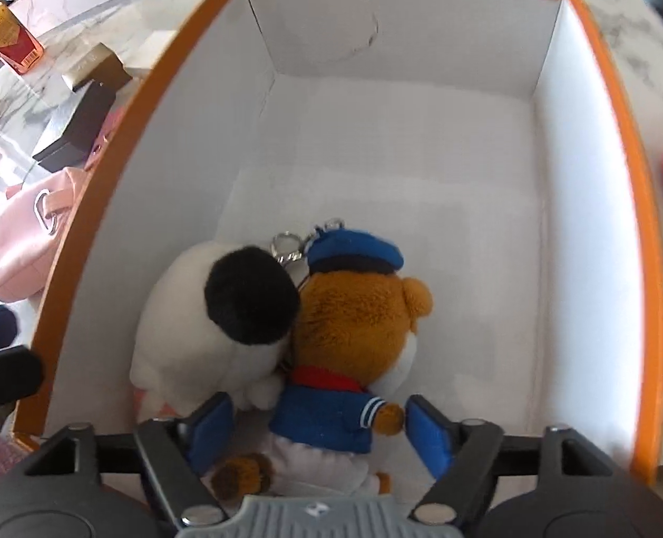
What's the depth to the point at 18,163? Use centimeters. 35.5 cm.
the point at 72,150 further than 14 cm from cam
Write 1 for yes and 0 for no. 1
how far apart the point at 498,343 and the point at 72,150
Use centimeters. 37.7 cm.
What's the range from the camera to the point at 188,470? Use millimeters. 67 mm.
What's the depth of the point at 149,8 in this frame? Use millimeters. 443 mm.
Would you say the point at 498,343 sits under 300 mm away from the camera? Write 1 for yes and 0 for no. 1
